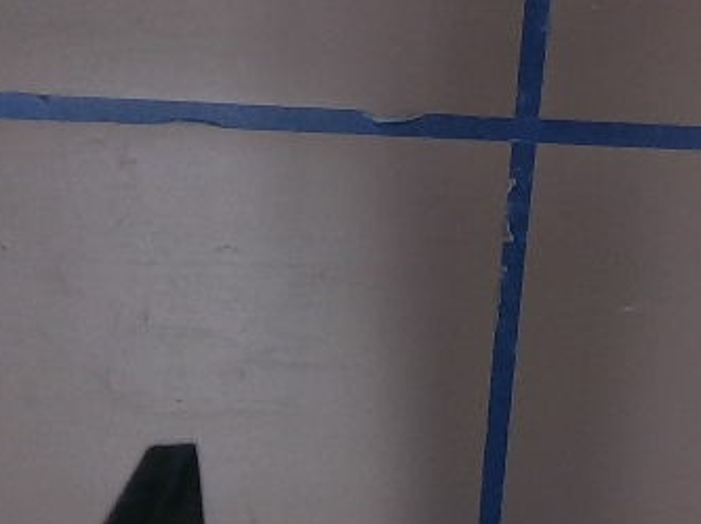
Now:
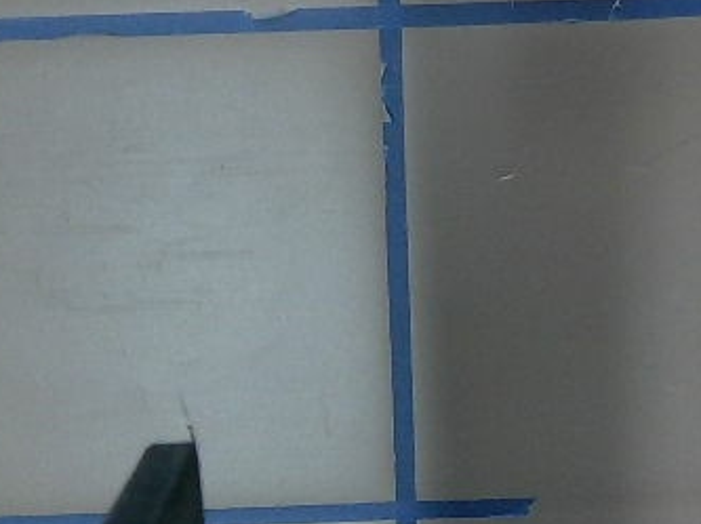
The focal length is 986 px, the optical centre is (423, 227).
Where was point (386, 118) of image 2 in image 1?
[508, 237]
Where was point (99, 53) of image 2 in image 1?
[199, 144]
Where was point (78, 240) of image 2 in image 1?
[156, 341]
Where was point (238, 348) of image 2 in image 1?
[320, 464]
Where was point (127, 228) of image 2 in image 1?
[211, 332]
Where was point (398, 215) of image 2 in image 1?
[508, 339]
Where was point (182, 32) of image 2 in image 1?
[293, 129]
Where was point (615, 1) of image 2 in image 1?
out of view
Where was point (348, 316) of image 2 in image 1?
[441, 439]
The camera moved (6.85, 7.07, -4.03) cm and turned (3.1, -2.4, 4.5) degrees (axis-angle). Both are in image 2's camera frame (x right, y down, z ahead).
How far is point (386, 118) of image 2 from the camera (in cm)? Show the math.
Match in image 1: (508, 237)
Lens distortion: small
Without the rotation = (508, 237) rotated by (-3.1, 2.4, -4.5) degrees = (553, 282)
Parallax in x = 553 - 386 = 167 px
Pixels from centre = 553 - 423 = 130 px
Depth = (focal length * move right - pixels from centre * move ahead) / parallax = (986 * 6.85 - 130 * (-4.03)) / 167 = (6754.1 - (-523.9)) / 167 = 7278 / 167 = 43.6 cm
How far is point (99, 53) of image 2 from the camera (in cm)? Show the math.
Match in image 1: (199, 144)
Lens distortion: small
Without the rotation = (199, 144) rotated by (-3.1, 2.4, -4.5) degrees = (239, 214)
Parallax in y = 214 - 53 = 161 px
Pixels from centre = 214 - 227 = -13 px
Depth = (focal length * move down - pixels from centre * move ahead) / parallax = (986 * 7.07 - (-13) * (-4.03)) / 161 = (6971.02 - 52.39) / 161 = 6918.63 / 161 = 43.0 cm
